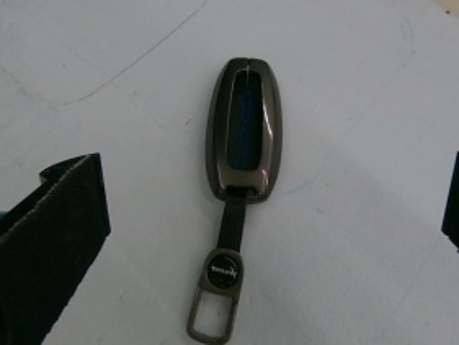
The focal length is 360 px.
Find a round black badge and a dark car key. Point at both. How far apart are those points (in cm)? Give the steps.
Round black badge: at (222, 267), depth ≈ 16.7 cm
Dark car key: at (245, 116), depth ≈ 19.2 cm
Gap in the image plane ≈ 7.4 cm
Depth gap = 19.2 - 16.7 = 2.5 cm
Distance = √(gap in the image plane² + depth gap²) = √(7.4² + 2.5²) = 7.8 cm
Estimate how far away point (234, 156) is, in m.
0.181
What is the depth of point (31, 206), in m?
0.065
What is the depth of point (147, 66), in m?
0.221
